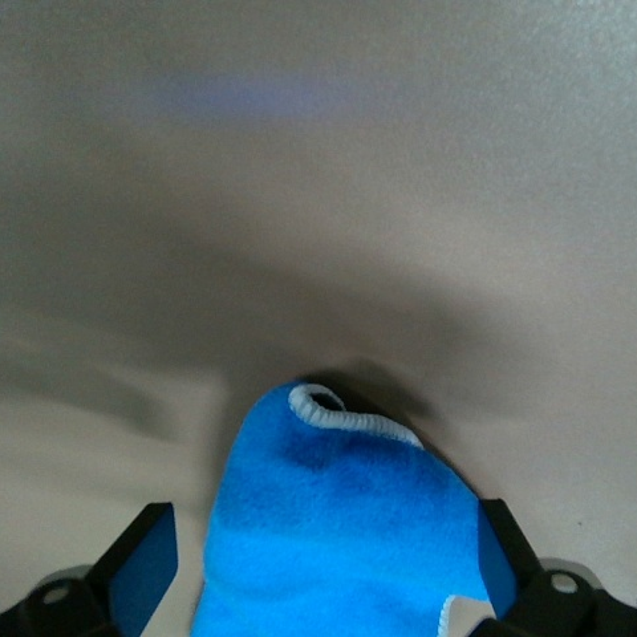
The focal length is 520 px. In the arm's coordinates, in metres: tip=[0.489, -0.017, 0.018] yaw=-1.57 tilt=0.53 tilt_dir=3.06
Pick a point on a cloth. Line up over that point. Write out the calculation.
Cloth: pixel (335, 530)
Spot straight below the gripper: (329, 507)
Error right in the image ~ 0.003 m
Error up in the image ~ 0.008 m, after correcting for the viewing angle (in raw pixels, the point is below the landing spot)
Image right, in the arm's axes = (cos(yaw), sin(yaw)) = (cos(-1.57), sin(-1.57)) = (0.001, -1.000)
Image up, in the arm's axes = (-sin(yaw), cos(yaw)) = (1.000, 0.001)
Move = error right * image right + error up * image up = 0.003 * (0.001, -1.000) + 0.008 * (1.000, 0.001) = (0.008, -0.003) m
Target = tip + move = (0.489, -0.017) + (0.008, -0.003) = (0.497, -0.020) m
Distance to move = sqrt(0.008**2 + (-0.003)**2) = 0.009 m
Lined up already (within 0.02 m)? 0.009 < 0.02, so yes
